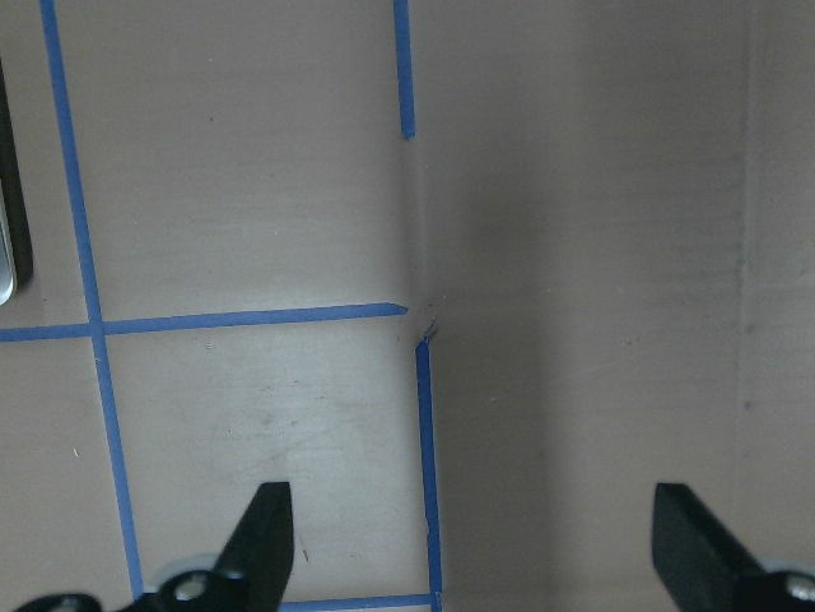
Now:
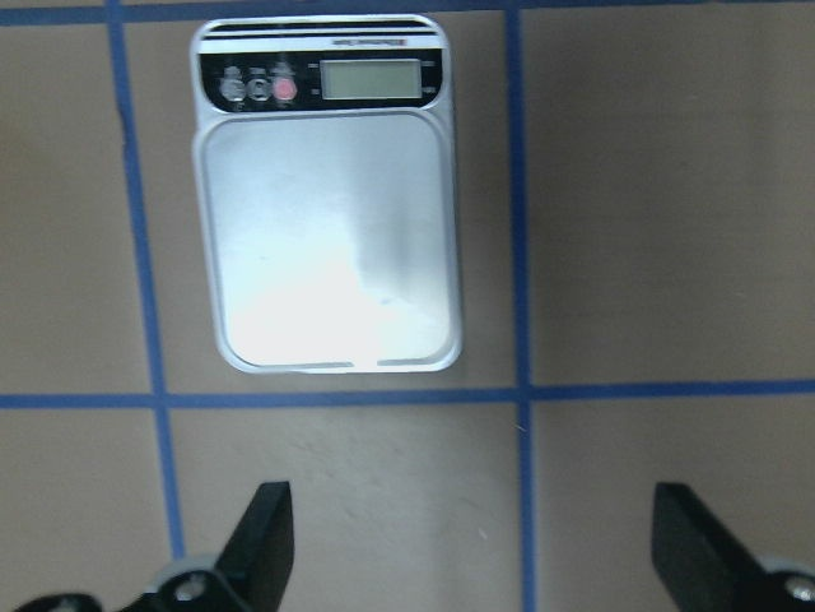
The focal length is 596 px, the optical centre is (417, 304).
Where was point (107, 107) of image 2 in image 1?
out of view
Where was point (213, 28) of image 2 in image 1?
out of view
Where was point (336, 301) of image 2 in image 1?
out of view
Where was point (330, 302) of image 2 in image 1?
out of view
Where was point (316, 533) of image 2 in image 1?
out of view
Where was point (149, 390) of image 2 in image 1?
out of view
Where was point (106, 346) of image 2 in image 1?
out of view
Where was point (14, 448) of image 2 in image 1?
out of view
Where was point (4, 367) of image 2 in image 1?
out of view
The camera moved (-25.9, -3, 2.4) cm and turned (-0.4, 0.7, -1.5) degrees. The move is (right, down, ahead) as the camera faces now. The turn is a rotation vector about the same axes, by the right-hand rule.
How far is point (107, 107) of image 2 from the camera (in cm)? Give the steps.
Same point in image 1: out of view, so can't triangulate
Estimated depth: about 36.1 cm
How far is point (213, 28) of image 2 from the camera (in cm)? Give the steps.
Same point in image 1: out of view, so can't triangulate
Estimated depth: about 34.4 cm
